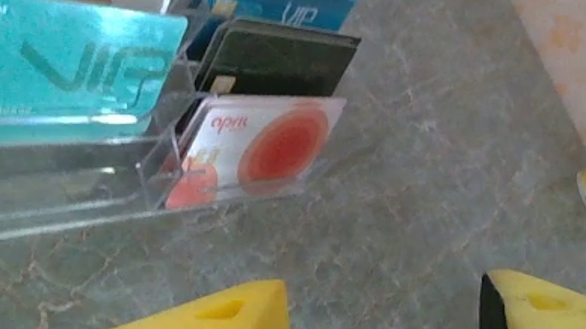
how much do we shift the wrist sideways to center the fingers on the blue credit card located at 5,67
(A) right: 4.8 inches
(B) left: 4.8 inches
B

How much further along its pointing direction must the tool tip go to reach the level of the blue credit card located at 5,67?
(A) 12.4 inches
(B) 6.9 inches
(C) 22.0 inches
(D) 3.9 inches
D

